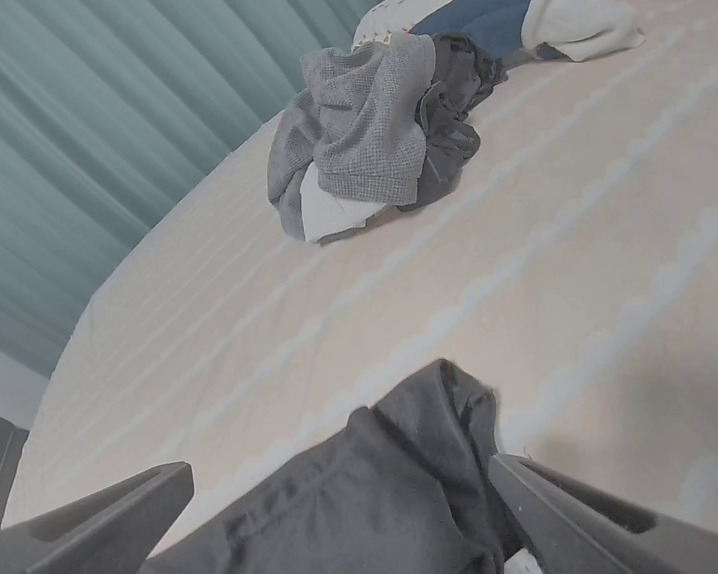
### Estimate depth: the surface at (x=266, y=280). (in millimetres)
345

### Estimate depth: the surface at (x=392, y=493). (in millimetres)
129

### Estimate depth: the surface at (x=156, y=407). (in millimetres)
316

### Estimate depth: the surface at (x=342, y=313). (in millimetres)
248

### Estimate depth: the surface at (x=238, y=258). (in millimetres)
426

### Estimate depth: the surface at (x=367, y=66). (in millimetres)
264

